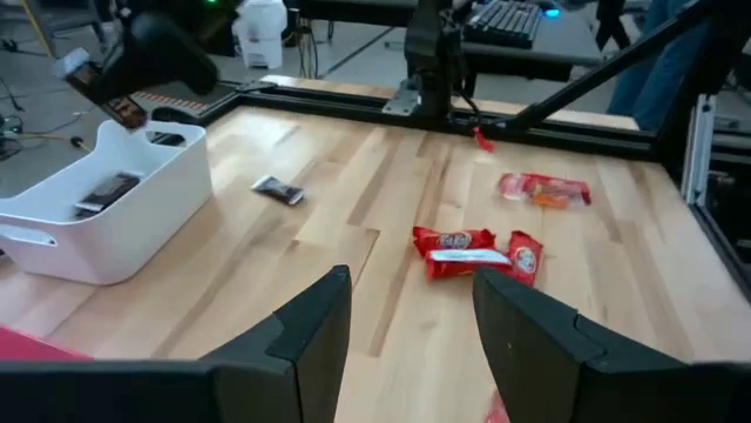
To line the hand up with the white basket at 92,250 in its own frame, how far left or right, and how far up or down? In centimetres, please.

To line the gripper up with the white basket at 92,250 in its own frame, it should move 25.9 centimetres to the left and 8.5 centimetres down.

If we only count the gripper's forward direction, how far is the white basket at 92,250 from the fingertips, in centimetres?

In the pointing direction, the distance still to close between the jaws and the white basket at 92,250 is 19.8 centimetres.

